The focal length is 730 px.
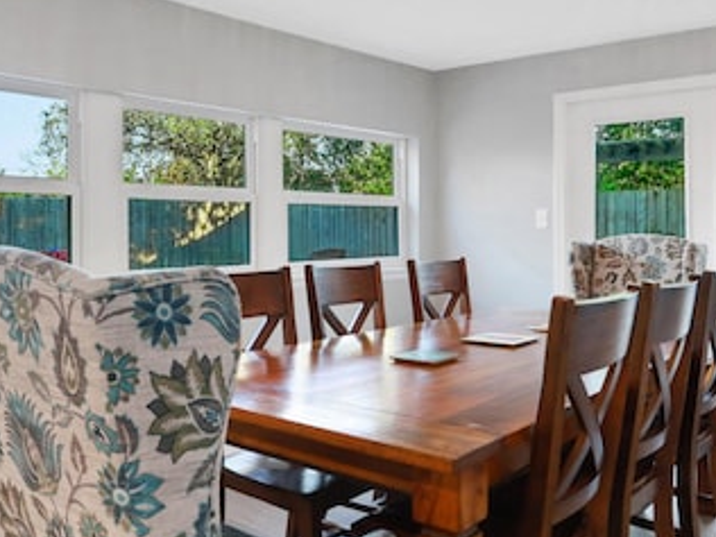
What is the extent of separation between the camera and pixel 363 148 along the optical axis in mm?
4715

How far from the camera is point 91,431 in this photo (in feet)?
2.89

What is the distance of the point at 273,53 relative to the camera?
12.9 ft

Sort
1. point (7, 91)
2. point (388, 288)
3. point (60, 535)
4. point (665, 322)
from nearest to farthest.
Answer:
1. point (60, 535)
2. point (665, 322)
3. point (7, 91)
4. point (388, 288)

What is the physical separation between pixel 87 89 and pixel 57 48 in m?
0.21

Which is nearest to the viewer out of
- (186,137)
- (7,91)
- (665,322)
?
(665,322)

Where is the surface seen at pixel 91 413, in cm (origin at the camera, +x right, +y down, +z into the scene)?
(-31, 17, 87)

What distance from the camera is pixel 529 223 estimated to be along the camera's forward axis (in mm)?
4653

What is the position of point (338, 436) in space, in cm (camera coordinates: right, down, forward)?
(-4, 31, 138)

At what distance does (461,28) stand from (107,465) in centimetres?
353

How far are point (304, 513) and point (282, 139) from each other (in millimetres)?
2601

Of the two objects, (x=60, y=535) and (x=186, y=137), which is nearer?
(x=60, y=535)

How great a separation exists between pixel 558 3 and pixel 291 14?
1321mm

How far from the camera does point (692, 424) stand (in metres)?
2.22

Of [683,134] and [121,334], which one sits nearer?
[121,334]

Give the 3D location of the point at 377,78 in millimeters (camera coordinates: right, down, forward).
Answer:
(122, -1218, 4606)

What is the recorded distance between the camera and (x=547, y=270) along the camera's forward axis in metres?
4.59

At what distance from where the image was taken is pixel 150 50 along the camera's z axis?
11.0 feet

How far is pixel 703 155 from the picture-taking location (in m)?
4.03

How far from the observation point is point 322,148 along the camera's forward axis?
442 cm

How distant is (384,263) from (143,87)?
203 centimetres

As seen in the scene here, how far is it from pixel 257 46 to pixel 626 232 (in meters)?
2.40

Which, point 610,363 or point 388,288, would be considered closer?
point 610,363
